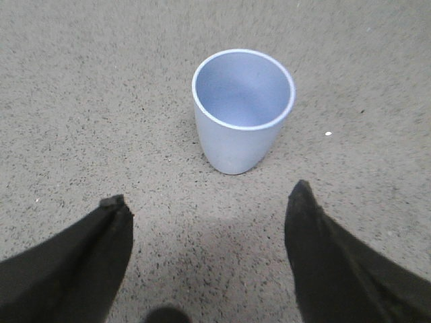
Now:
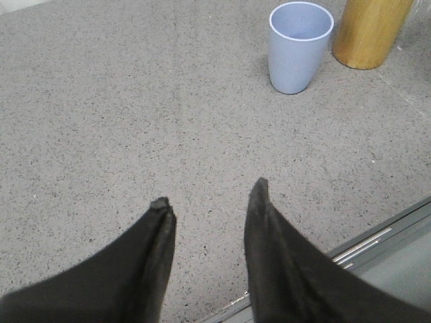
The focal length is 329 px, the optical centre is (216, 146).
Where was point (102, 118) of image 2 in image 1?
[143, 110]
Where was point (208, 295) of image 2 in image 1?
out of view
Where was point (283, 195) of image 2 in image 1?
hidden
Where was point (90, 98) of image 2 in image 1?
[132, 78]
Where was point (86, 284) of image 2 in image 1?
on the gripper
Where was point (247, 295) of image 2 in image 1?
out of view
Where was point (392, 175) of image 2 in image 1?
out of view
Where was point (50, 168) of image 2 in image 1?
[65, 164]
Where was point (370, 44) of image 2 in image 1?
out of view
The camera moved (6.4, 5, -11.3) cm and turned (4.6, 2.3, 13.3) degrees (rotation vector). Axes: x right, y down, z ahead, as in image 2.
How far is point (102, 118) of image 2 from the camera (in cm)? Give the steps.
Same point in image 1: (143, 110)
Lens distortion: small
With the camera's turn undone = (143, 110) rotated by (-4.6, -2.3, -13.3) degrees = (126, 155)
Shift in y = 155 − 118 = 37 px
Pixels from centre = 155 − 146 = 9 px
Depth = (focal length × move down − pixels from centre × move ahead) ÷ shift = (329 × 5 − 9 × (-11.3)) ÷ 37 = (1645 − (-101.7)) ÷ 37 = 1746.7 ÷ 37 = 47.2 cm
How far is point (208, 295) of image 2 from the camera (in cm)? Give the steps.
Same point in image 1: out of view, so can't triangulate
Depth by eye ≈ 33.5 cm
